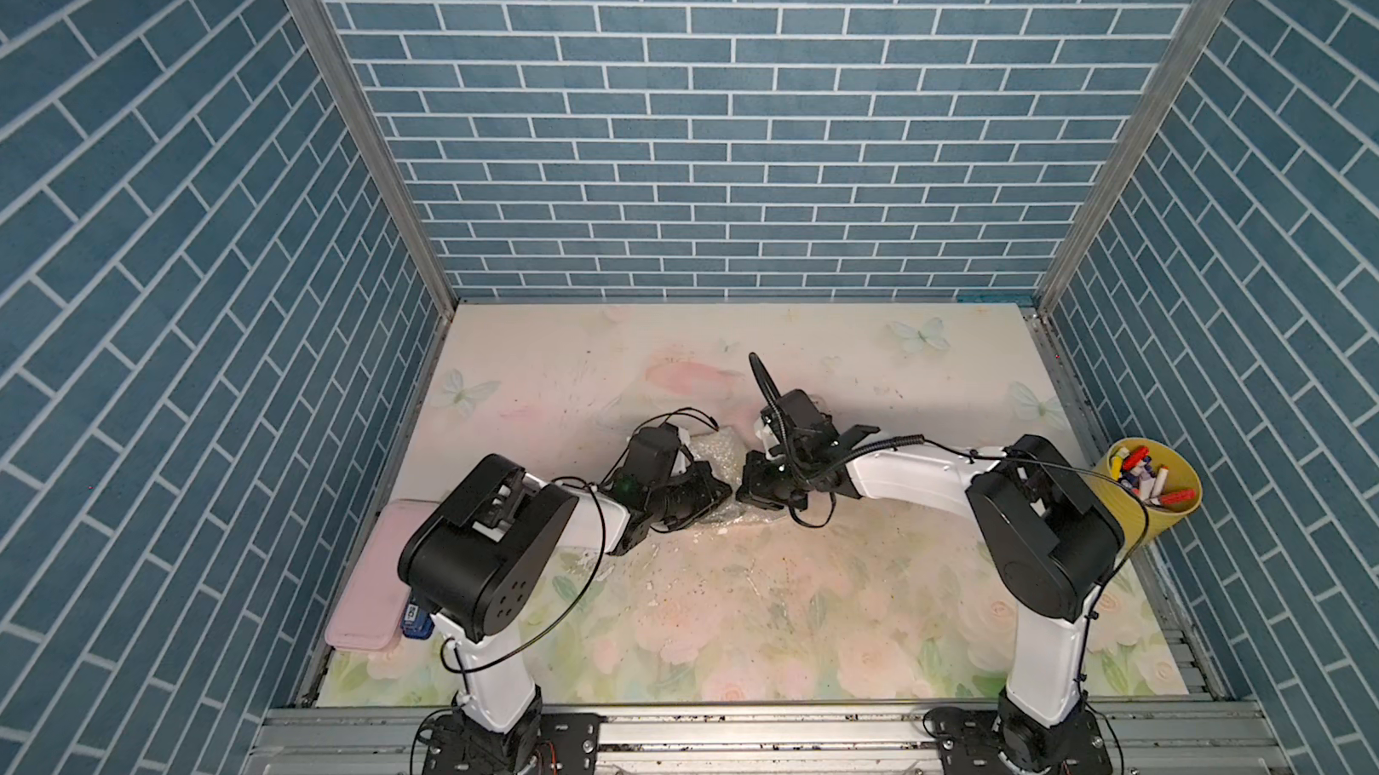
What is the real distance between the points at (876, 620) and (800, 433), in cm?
30.2
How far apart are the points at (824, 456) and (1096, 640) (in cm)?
48.6
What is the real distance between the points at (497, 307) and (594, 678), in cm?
73.7
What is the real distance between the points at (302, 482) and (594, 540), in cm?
46.1
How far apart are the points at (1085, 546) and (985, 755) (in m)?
0.388
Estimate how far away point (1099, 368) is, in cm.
111.3
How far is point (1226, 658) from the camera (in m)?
0.831
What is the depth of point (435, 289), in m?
1.213
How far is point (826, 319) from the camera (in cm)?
121.9
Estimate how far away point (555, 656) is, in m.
0.823
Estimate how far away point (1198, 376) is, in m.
0.873
